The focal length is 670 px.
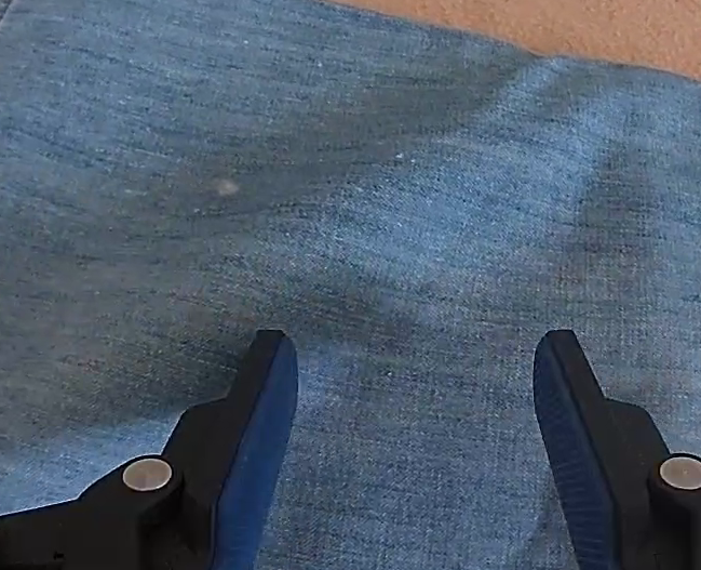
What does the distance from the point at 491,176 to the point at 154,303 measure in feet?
0.27

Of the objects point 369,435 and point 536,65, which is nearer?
point 369,435

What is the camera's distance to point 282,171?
152 millimetres

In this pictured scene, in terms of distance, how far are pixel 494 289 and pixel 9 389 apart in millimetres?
104

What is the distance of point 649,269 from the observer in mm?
146

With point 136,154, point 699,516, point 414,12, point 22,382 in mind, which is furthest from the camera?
point 414,12

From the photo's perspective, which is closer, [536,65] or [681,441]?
[681,441]

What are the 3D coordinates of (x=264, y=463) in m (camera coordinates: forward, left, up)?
(0.096, 0.013, -0.027)

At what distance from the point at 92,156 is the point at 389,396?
0.288ft

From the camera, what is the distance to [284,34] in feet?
0.56

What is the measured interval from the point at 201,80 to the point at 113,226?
0.05 m

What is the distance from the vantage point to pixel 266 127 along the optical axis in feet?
0.52

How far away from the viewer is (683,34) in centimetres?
20.7

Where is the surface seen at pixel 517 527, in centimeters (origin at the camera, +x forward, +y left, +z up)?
(12.2, -3.1, -4.8)

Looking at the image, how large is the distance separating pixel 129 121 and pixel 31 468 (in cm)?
8.5

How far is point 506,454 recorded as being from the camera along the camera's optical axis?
0.13m

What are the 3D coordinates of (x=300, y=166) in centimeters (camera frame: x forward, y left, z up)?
(15.2, 1.2, 2.7)

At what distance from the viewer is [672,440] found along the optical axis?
129 millimetres

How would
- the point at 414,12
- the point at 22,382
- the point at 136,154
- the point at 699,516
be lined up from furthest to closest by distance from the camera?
the point at 414,12 > the point at 136,154 > the point at 22,382 > the point at 699,516

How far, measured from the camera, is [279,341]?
0.11 m

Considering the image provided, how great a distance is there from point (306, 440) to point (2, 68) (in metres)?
0.12

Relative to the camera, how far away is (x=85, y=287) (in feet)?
0.44

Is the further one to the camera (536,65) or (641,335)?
(536,65)
